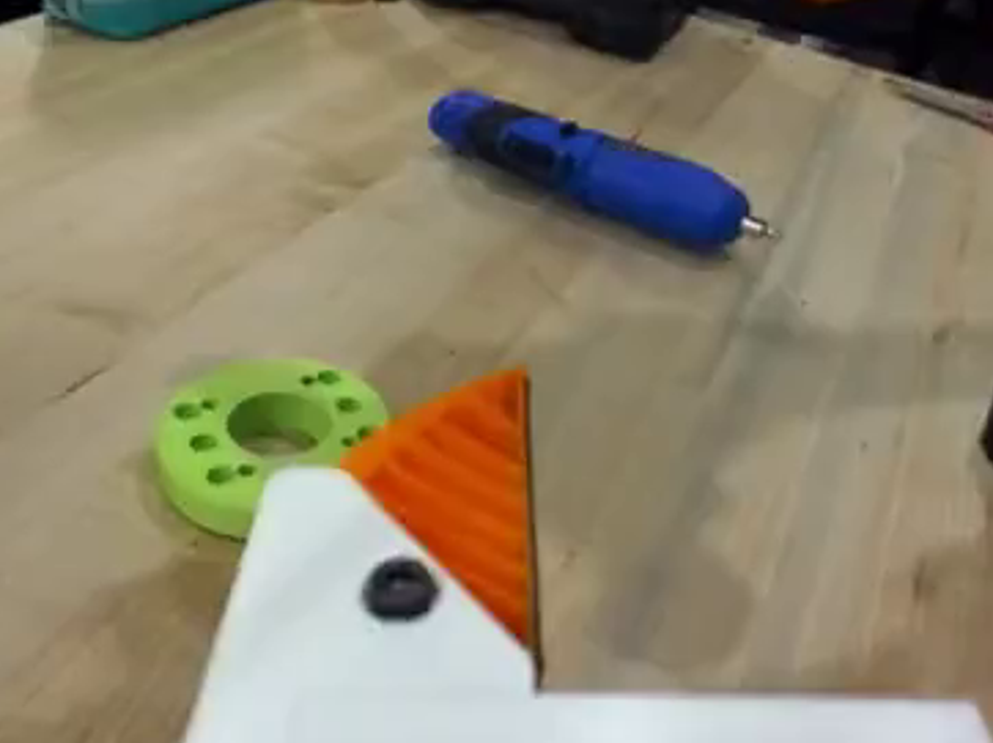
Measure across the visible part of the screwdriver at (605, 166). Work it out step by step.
True size ≈ 4.3 cm
Opposite edges: (592, 209), (615, 139)
Size in the image = √((615 − 592)² + (209 − 139)²) = 74 px
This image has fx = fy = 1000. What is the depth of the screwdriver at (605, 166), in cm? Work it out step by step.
Distance = focal length × true size ÷ size in the image = 1000 × 4.3 ÷ 74 = 58.1 cm
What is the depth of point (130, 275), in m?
0.482
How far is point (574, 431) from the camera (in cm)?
44.0
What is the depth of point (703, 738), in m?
0.090
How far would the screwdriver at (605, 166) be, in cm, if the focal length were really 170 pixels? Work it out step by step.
Distance = focal length × true size ÷ size in the image = 170 × 4.3 ÷ 74 = 9.9 cm
